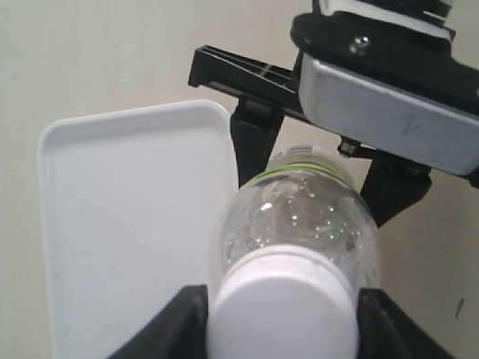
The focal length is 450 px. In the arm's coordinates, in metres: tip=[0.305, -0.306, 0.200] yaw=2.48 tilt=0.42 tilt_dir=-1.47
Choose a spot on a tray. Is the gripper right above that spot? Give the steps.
Tray: at (128, 231)
Going straight down, the gripper lands at: (373, 226)
Gap right in the picture ≈ -0.215 m
Gap up in the picture ≈ -0.012 m
Picture right, in the arm's axes = (cos(yaw), sin(yaw)) = (cos(2.48), sin(2.48)) = (-0.789, 0.614)
Picture up, in the arm's axes = (-sin(yaw), cos(yaw)) = (-0.614, -0.789)
Move = gap right × picture right + gap up × picture up = -0.215 × (-0.789, 0.614) + (-0.012) × (-0.614, -0.789) = (0.177, -0.123) m
Target = tip + move = (0.305, -0.306) + (0.177, -0.123) = (0.482, -0.429) m
Length of the move = √(0.177² + (-0.123)²) = 0.216 m
Lined up (within 0.02 m)? 0.216 ≥ 0.02, so no
